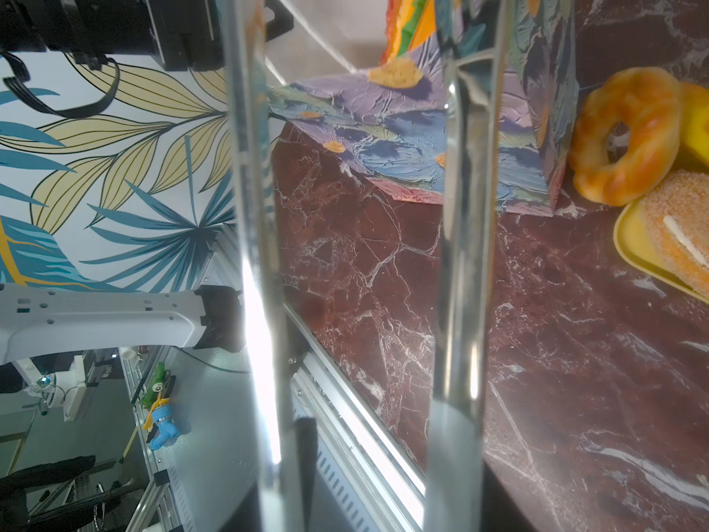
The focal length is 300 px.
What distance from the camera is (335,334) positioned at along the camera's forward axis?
0.486 m

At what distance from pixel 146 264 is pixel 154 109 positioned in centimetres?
31.6

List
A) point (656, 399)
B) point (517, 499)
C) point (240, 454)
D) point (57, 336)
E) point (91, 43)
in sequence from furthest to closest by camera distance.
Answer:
1. point (240, 454)
2. point (57, 336)
3. point (517, 499)
4. point (656, 399)
5. point (91, 43)

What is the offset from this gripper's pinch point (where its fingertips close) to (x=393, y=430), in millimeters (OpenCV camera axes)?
(47, 156, 305)

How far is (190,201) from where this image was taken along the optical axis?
68.4 centimetres

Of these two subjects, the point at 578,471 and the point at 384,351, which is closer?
the point at 578,471

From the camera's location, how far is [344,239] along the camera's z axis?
502 millimetres

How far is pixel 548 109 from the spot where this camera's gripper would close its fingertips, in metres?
0.221

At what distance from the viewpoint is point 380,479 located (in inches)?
15.81

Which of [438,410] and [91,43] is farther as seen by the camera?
[91,43]

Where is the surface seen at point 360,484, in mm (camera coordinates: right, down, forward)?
(10, 282, 418)

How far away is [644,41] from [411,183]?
268 mm

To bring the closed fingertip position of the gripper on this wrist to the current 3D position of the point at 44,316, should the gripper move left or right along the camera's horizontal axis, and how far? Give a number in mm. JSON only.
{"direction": "left", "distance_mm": 324}

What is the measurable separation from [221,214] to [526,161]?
0.693m

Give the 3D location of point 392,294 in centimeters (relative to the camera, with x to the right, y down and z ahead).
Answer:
(5.7, 3.7, 42.9)

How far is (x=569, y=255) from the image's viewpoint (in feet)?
0.982

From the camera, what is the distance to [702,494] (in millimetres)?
223

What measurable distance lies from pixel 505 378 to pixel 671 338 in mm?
147

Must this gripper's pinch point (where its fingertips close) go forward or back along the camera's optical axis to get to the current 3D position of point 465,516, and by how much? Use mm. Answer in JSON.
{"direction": "back", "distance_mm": 35}

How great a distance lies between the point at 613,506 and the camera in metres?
0.255

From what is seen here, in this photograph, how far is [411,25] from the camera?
0.127 m

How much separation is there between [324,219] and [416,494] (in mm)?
404

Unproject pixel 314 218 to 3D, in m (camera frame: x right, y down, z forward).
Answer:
(-0.071, -0.082, 0.556)

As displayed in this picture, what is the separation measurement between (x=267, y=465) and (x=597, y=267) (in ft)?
1.124

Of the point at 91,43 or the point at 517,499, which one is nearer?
the point at 91,43

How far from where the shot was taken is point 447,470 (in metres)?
0.064

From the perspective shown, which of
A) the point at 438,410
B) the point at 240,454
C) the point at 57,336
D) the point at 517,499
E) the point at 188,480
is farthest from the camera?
the point at 188,480
